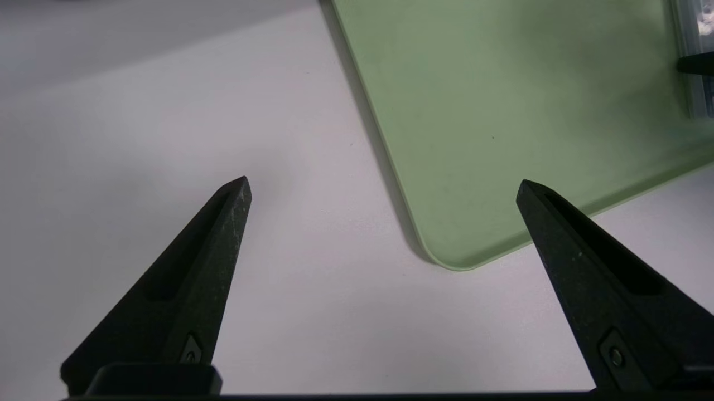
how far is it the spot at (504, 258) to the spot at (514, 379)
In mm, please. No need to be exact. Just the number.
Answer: 97
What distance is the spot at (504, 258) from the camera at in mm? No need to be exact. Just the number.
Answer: 286
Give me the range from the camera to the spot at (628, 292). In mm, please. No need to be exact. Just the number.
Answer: 76
